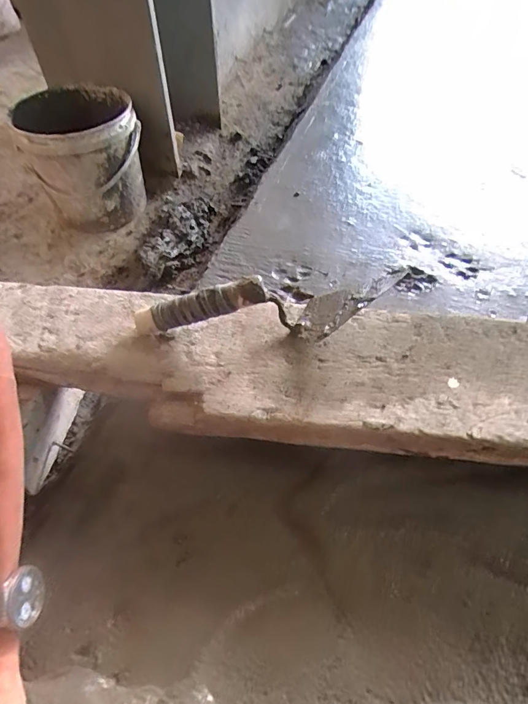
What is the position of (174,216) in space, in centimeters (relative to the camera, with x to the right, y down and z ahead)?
(-16.6, -25.2, 77.9)

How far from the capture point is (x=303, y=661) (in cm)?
34.1

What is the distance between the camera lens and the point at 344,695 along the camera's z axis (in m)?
0.329

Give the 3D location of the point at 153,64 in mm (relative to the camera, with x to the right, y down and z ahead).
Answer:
(-213, -551, 804)

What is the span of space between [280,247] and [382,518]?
0.440 metres

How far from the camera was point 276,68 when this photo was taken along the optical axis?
1.582 metres

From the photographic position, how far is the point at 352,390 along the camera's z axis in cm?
41.0

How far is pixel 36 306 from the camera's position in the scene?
49.1 cm

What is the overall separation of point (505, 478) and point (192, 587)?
327 mm

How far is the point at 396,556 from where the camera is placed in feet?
1.278

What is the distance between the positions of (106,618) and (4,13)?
2.308 metres

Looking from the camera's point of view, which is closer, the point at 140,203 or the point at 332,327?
the point at 332,327

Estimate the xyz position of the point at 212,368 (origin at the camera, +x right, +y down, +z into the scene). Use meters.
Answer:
(-0.053, 0.017, 0.429)

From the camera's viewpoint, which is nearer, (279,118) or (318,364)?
(318,364)

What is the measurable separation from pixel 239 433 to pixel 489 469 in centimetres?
26.2

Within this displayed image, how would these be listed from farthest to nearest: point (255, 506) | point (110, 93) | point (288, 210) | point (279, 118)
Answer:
1. point (279, 118)
2. point (110, 93)
3. point (288, 210)
4. point (255, 506)

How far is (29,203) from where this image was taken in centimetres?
91.6

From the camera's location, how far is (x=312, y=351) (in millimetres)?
442

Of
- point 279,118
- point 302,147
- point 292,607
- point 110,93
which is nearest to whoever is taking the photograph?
point 292,607

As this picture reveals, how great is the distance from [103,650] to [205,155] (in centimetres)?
98.1

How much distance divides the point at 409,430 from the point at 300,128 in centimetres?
88.8

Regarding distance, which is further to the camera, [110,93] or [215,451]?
[110,93]

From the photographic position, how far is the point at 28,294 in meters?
0.506
